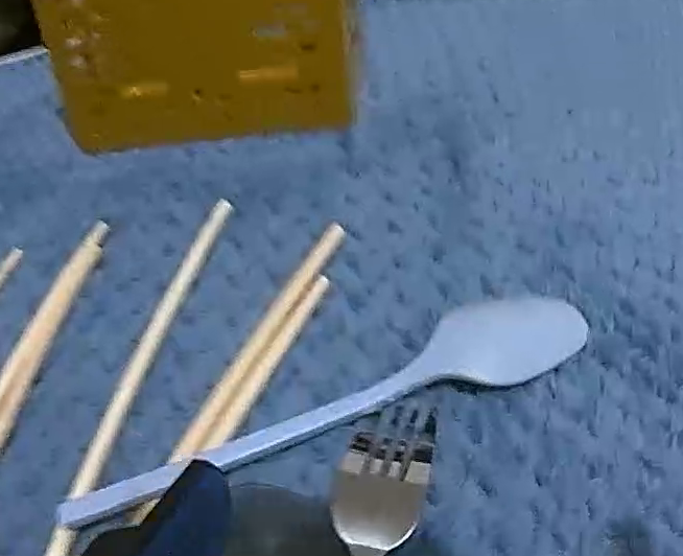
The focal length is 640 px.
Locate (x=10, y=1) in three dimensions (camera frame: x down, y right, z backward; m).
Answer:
(-0.479, -0.627, -0.980)

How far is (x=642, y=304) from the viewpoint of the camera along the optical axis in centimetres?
20.1

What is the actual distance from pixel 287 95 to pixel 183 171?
0.060 metres

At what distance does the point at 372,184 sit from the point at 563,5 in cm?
22.9

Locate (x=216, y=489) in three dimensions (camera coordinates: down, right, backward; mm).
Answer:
(36, -23, -108)

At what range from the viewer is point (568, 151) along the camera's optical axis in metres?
0.267

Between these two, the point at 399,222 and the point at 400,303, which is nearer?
the point at 400,303

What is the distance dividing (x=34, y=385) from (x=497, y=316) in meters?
0.167

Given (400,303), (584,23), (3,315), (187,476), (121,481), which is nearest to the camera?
(187,476)

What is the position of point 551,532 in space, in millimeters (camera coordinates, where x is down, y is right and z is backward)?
(67, 53, -153)

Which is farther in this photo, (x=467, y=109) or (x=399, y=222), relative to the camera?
(x=467, y=109)

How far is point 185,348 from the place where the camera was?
0.217 meters

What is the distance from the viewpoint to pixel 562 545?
14.9 centimetres

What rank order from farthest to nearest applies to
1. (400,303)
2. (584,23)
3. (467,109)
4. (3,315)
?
(584,23), (467,109), (3,315), (400,303)

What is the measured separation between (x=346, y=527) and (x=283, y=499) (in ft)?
0.078

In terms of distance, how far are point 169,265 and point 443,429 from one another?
0.418 feet

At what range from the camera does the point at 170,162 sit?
303 millimetres

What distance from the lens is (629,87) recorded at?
0.994 feet

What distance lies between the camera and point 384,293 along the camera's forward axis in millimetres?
222

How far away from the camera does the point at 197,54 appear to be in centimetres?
28.2

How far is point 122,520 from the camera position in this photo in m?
0.173

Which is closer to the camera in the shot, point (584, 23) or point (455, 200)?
point (455, 200)

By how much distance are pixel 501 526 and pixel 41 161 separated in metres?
0.299
